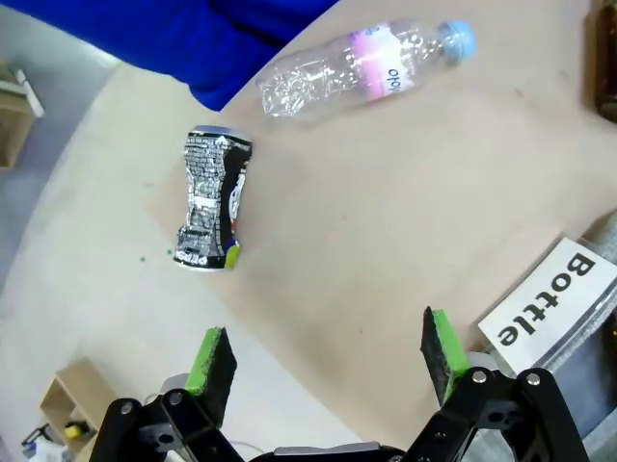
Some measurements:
**Question:** What's the range from the camera to the small plastic bottle seen at (366,70) (cm)?
**Answer:** 22.3 centimetres from the camera.

**Question:** Does the surface at (240,428) appear closer to the camera than the surface at (358,279) in this picture?
**Answer:** no

**Question:** Next: depth of the surface at (300,204) minus depth of the surface at (396,69). Report lengths in cm.
**Answer:** 6.8 centimetres.

**Question:** What's the distance to the surface at (160,277) from the camera position (cm)?
**Answer:** About 129.5 centimetres from the camera.

